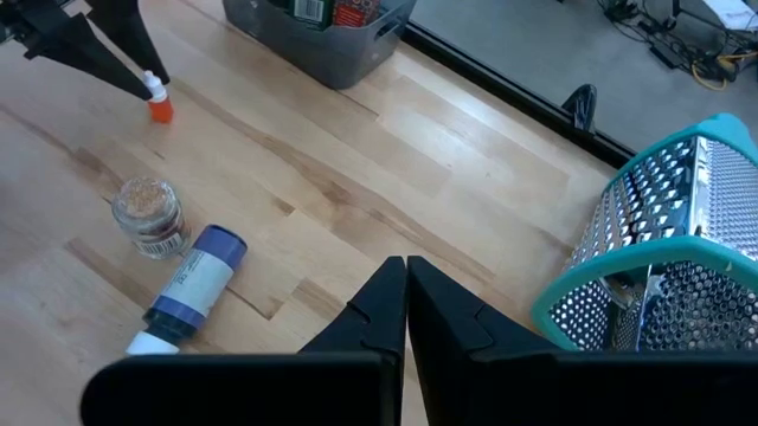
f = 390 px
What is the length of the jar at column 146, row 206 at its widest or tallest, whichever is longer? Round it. close to 6 cm
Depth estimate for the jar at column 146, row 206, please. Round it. Close to 25 cm.
